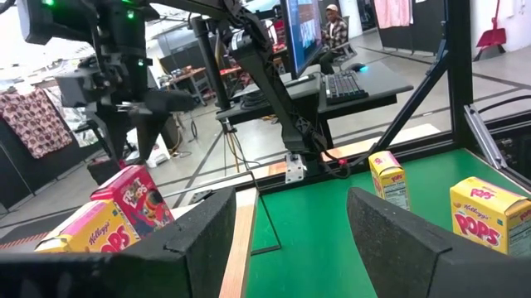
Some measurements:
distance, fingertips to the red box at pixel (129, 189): 33.7 cm
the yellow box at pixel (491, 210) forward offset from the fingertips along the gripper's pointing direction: 17.5 cm
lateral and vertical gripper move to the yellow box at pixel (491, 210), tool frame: Right by 25.2 cm, then down by 11.7 cm
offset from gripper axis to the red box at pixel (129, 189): Left by 20.5 cm, then down by 12.3 cm
